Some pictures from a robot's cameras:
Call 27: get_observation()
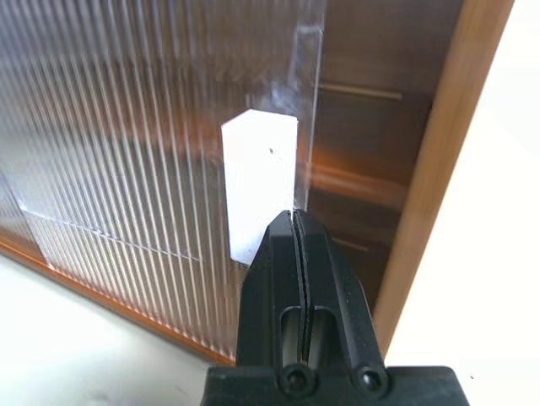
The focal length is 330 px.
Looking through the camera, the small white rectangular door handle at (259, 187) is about 112 mm away.
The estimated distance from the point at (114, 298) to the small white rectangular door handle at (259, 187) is 160 mm.
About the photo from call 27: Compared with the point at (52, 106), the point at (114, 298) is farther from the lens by 69 mm.
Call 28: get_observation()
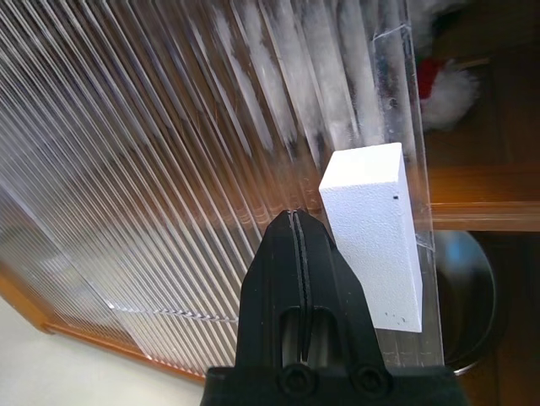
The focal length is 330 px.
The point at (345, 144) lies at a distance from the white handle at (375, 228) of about 36 mm.
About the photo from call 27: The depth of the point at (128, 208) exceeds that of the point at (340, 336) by 97 mm.
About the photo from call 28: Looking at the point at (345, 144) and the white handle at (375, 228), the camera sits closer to the white handle at (375, 228).
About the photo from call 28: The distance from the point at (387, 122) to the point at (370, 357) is 72 mm.
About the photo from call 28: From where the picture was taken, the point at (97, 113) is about 190 mm away.
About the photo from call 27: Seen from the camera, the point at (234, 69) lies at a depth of 99 mm.
